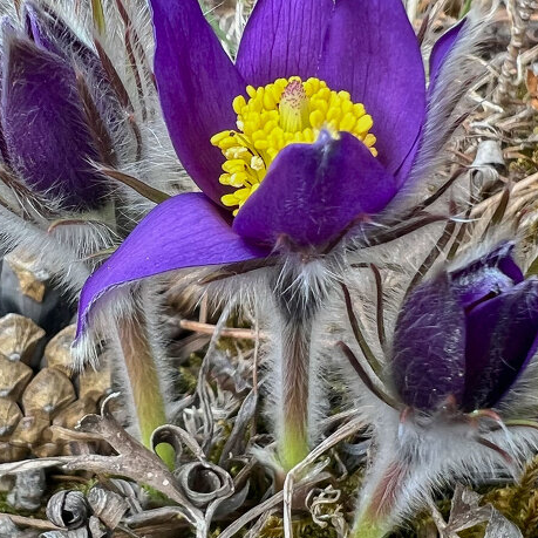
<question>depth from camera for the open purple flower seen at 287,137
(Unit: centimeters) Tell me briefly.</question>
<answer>Somewhere near 18.9 centimetres.</answer>
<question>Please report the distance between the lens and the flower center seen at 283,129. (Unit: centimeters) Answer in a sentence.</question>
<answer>The flower center seen at 283,129 sits about 19.0 centimetres away.</answer>
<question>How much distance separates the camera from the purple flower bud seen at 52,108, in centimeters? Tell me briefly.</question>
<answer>19.4 centimetres from the camera.</answer>
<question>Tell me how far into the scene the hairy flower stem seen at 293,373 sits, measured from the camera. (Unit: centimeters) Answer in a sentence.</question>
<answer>It's 20.4 centimetres away.</answer>
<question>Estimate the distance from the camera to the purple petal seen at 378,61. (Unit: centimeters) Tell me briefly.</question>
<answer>19.4 centimetres from the camera.</answer>
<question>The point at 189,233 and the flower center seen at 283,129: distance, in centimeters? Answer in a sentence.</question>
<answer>It's about 2.4 centimetres.</answer>
